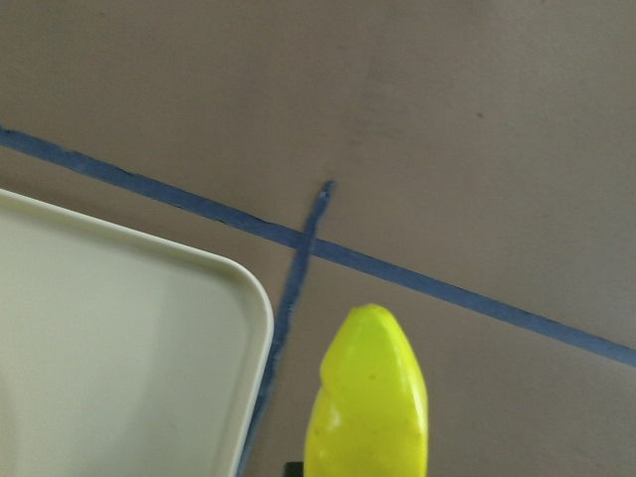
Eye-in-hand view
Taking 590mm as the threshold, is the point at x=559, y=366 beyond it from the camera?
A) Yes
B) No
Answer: B
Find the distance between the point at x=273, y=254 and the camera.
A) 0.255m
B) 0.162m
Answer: A
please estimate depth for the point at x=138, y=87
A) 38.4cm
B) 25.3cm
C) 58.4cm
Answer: B
